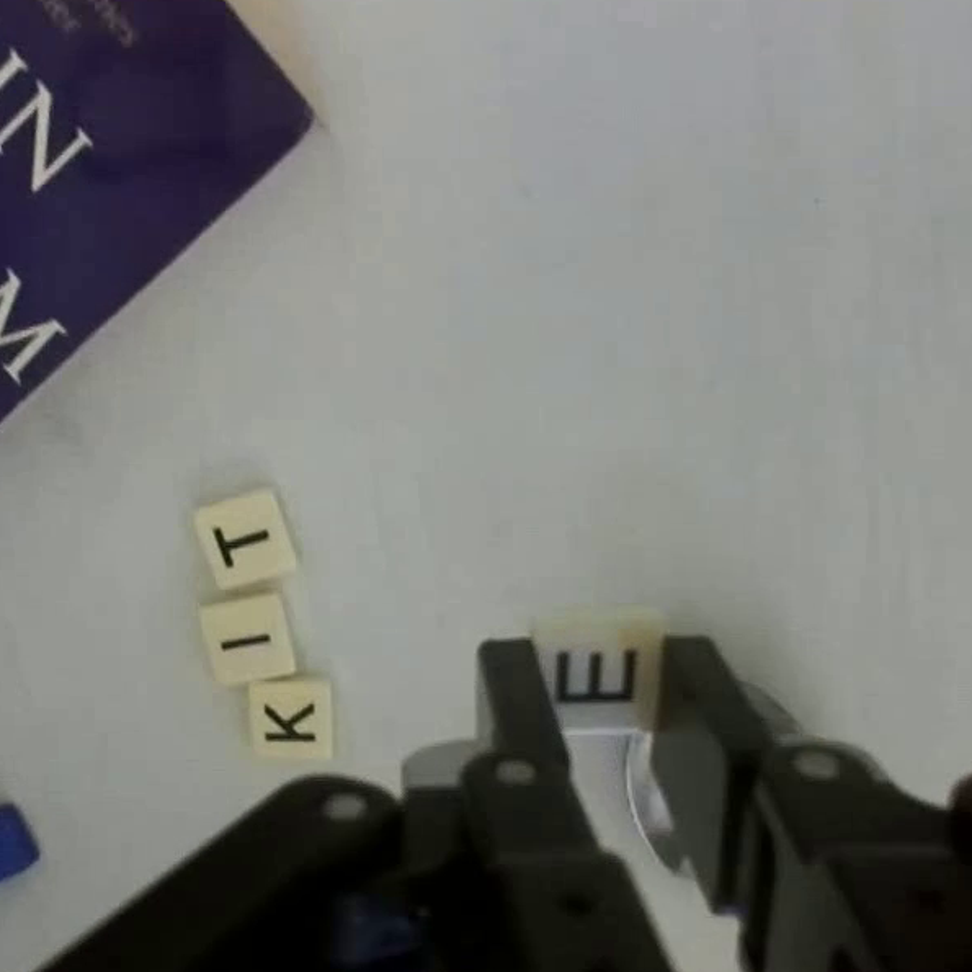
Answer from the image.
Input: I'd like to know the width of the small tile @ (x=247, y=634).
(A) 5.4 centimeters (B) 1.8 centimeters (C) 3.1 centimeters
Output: B
